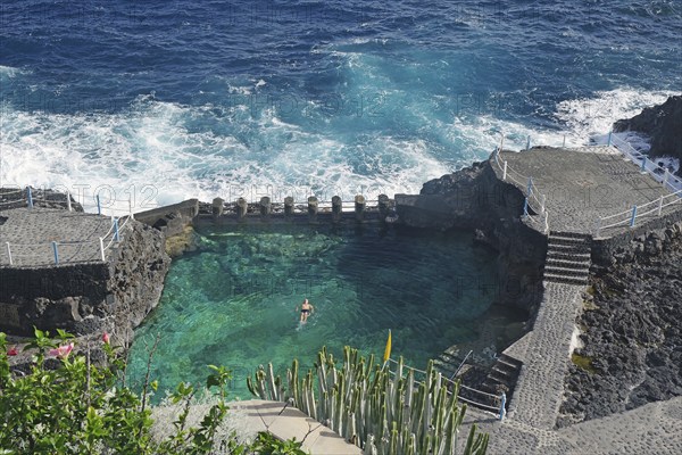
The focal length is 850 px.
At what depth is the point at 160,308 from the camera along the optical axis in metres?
38.4

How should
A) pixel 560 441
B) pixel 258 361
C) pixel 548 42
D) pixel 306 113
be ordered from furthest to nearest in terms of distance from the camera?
1. pixel 548 42
2. pixel 306 113
3. pixel 258 361
4. pixel 560 441

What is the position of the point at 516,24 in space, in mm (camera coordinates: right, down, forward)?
(14881, -17193, 72312)

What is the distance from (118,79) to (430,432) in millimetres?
44976

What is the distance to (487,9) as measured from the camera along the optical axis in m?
75.5

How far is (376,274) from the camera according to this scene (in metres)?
41.0

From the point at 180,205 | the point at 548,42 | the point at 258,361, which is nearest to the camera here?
the point at 258,361

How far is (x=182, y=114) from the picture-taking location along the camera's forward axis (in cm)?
5697

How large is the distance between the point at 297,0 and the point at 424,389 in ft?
194

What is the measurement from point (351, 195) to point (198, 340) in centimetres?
1550

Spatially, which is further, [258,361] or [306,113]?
[306,113]

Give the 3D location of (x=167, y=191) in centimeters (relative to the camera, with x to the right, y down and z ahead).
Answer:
(-988, -204, 4862)

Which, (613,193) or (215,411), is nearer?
(215,411)

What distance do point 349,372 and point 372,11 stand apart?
54.3 metres

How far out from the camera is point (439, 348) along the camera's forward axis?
3553 cm

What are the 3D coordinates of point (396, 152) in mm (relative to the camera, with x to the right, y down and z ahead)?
(3412, -4608, 52812)

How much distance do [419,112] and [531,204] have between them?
20.1 metres

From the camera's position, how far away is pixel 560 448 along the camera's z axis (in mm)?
26859

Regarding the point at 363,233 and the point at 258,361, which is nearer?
the point at 258,361

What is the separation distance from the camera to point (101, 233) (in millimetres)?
36781

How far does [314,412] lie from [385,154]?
27.8m

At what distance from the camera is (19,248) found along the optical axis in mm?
35562

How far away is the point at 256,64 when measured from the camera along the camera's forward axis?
64375 millimetres
